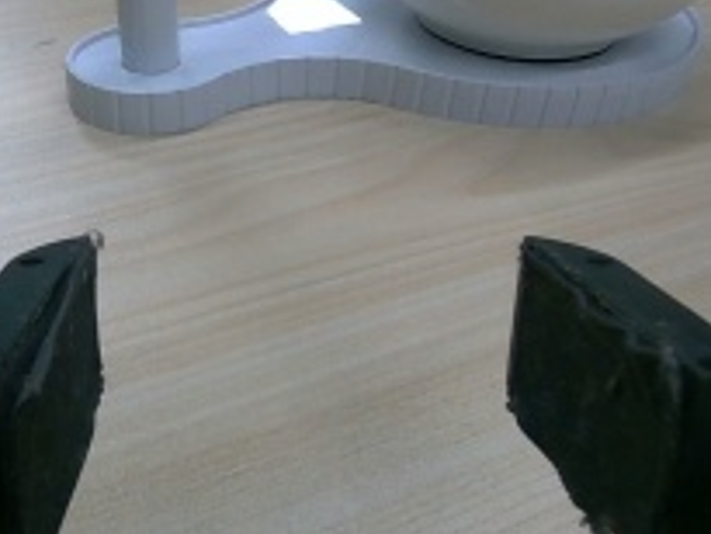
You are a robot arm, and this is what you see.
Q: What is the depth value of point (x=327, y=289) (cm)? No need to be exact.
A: ~19 centimeters
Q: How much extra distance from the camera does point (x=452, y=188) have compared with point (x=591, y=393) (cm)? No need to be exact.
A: ~14 centimeters
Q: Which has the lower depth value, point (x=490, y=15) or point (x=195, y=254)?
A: Point (x=195, y=254)
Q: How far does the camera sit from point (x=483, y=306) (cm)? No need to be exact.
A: ~19 centimeters
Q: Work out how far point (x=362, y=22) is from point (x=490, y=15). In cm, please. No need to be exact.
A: ~6 centimeters
